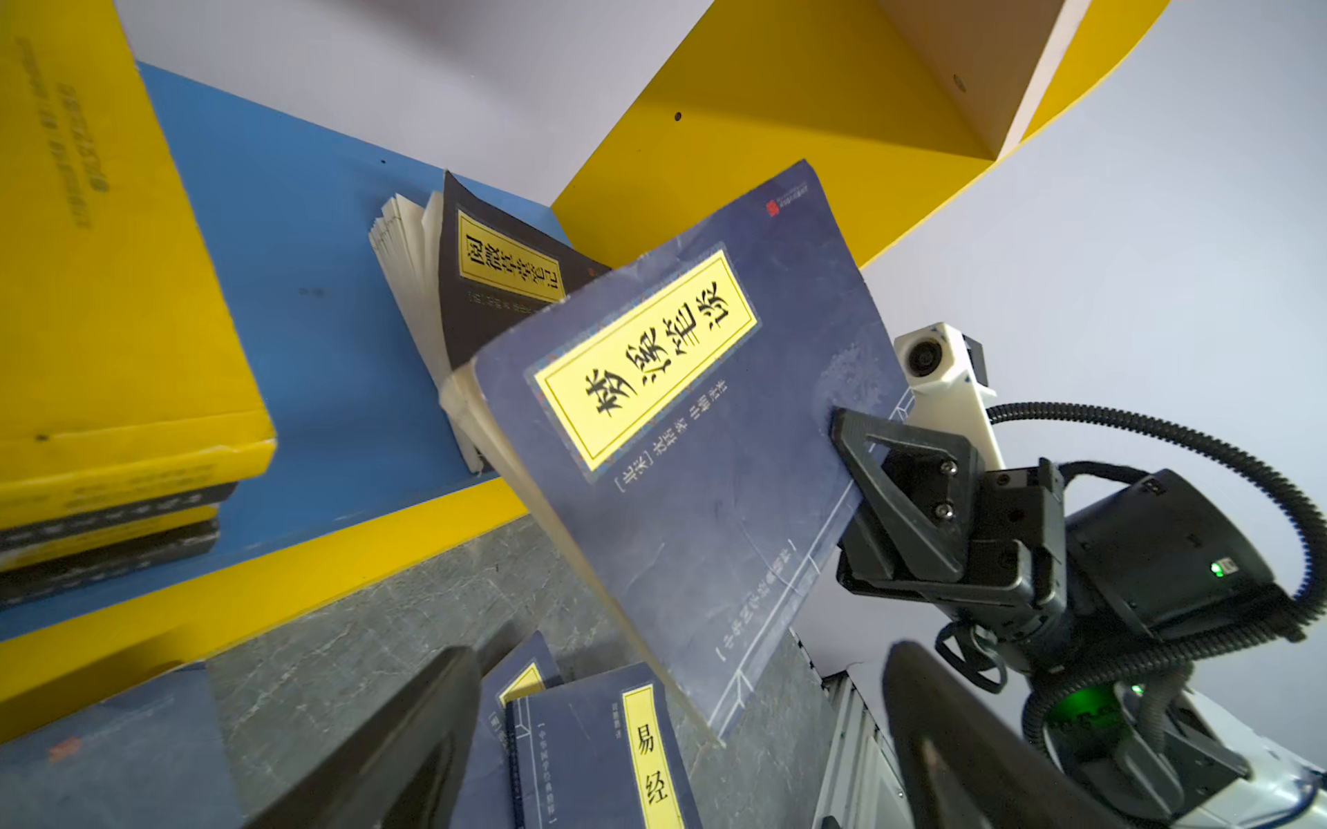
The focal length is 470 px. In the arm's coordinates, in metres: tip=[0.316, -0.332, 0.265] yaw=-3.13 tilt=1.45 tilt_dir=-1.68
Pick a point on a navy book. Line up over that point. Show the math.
Navy book: pixel (647, 407)
Where the gripper would land: (413, 802)
Gap right in the image ~ -0.018 m (measured parallel to the ground, though from here the point appears right of the landing spot)
Gap up in the image ~ 0.060 m
Image right, in the arm's axes = (cos(yaw), sin(yaw)) = (cos(-3.13), sin(-3.13)) = (-1.000, -0.012)
Image up, in the arm's axes = (-sin(yaw), cos(yaw)) = (0.012, -1.000)
Move = gap right * image right + gap up * image up = -0.018 * (-1.000, -0.012) + 0.060 * (0.012, -1.000) = (0.019, -0.060) m
Goal = tip + move = (0.316, -0.332) + (0.019, -0.060) = (0.335, -0.392) m
Distance to move = sqrt(0.019**2 + (-0.060)**2) = 0.063 m
Lined up before the move (within 0.02 m)? 0.063 >= 0.02, so no
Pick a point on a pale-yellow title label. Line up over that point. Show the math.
Pale-yellow title label: pixel (615, 381)
Where the gripper would land: (413, 802)
Gap right in the image ~ -0.030 m (measured parallel to the ground, though from here the point appears right of the landing spot)
Gap up in the image ~ 0.059 m
Image right, in the arm's axes = (cos(yaw), sin(yaw)) = (cos(-3.13), sin(-3.13)) = (-1.000, -0.012)
Image up, in the arm's axes = (-sin(yaw), cos(yaw)) = (0.012, -1.000)
Move = gap right * image right + gap up * image up = -0.030 * (-1.000, -0.012) + 0.059 * (0.012, -1.000) = (0.031, -0.059) m
Goal = tip + move = (0.316, -0.332) + (0.031, -0.059) = (0.347, -0.391) m
Distance to move = sqrt(0.031**2 + (-0.059)**2) = 0.067 m
Lined up before the move (within 0.02 m)? 0.067 >= 0.02, so no
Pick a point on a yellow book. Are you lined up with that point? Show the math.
Yellow book: pixel (131, 412)
Where the gripper would land: (413, 802)
Gap right in the image ~ -0.105 m
Gap up in the image ~ 0.028 m
Image right, in the arm's axes = (cos(yaw), sin(yaw)) = (cos(-3.13), sin(-3.13)) = (-1.000, -0.012)
Image up, in the arm's axes = (-sin(yaw), cos(yaw)) = (0.012, -1.000)
Move = gap right * image right + gap up * image up = -0.105 * (-1.000, -0.012) + 0.028 * (0.012, -1.000) = (0.105, -0.027) m
Goal = tip + move = (0.316, -0.332) + (0.105, -0.027) = (0.421, -0.359) m
Distance to move = sqrt(0.105**2 + (-0.027)**2) = 0.108 m
Lined up (within 0.02 m)? 0.108 >= 0.02, so no
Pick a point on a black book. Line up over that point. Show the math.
Black book: pixel (477, 269)
Where the gripper would land: (413, 802)
Gap right in the image ~ -0.075 m (measured parallel to the ground, though from here the point appears right of the landing spot)
Gap up in the image ~ 0.184 m
Image right, in the arm's axes = (cos(yaw), sin(yaw)) = (cos(-3.13), sin(-3.13)) = (-1.000, -0.012)
Image up, in the arm's axes = (-sin(yaw), cos(yaw)) = (0.012, -1.000)
Move = gap right * image right + gap up * image up = -0.075 * (-1.000, -0.012) + 0.184 * (0.012, -1.000) = (0.077, -0.183) m
Goal = tip + move = (0.316, -0.332) + (0.077, -0.183) = (0.393, -0.515) m
Distance to move = sqrt(0.077**2 + (-0.183)**2) = 0.199 m
Lined up before the move (within 0.02 m)? 0.199 >= 0.02, so no
